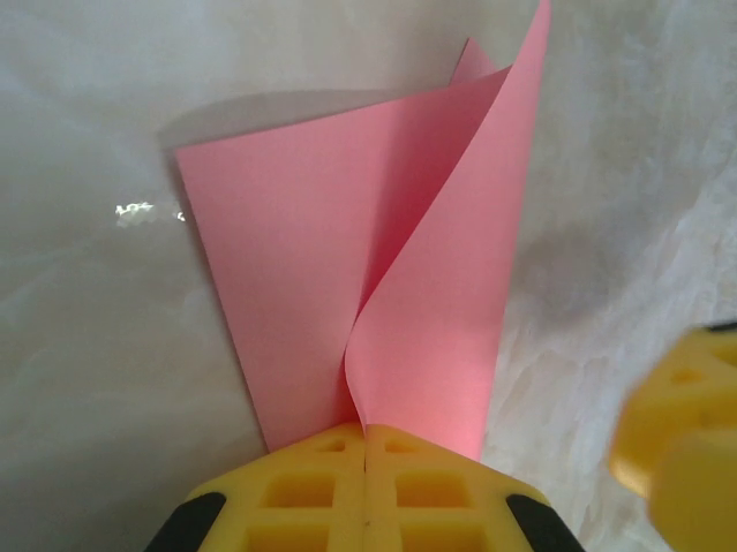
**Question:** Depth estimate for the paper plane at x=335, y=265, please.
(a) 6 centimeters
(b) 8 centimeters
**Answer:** (b) 8 centimeters

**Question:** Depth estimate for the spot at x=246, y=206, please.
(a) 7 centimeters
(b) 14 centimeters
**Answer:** (a) 7 centimeters

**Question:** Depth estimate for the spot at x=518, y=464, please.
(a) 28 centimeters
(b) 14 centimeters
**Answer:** (b) 14 centimeters

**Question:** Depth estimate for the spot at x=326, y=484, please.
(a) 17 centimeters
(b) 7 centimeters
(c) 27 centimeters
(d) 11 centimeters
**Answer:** (b) 7 centimeters

